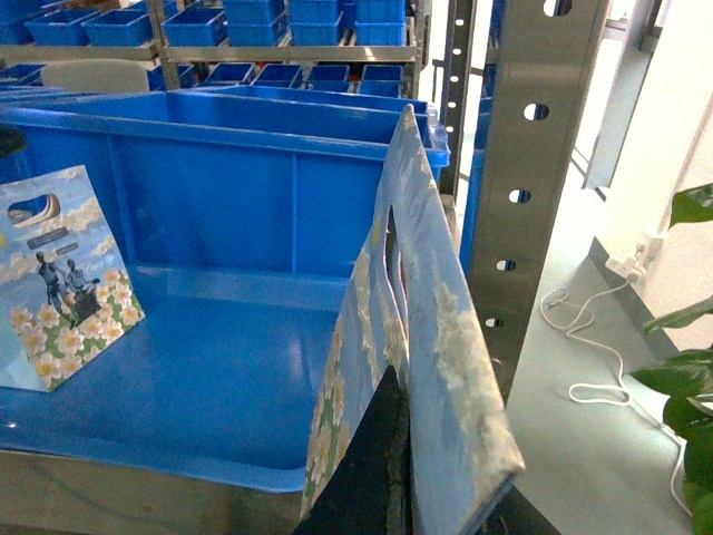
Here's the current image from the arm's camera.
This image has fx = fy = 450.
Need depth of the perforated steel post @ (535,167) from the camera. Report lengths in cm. 25.3 centimetres
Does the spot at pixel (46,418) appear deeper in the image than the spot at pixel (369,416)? Yes
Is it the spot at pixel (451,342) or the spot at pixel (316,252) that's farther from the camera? The spot at pixel (316,252)
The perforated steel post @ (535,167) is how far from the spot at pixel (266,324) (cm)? 29.6 centimetres
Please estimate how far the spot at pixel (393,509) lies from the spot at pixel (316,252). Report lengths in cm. 41.5 centimetres
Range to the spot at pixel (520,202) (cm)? 26.6 centimetres
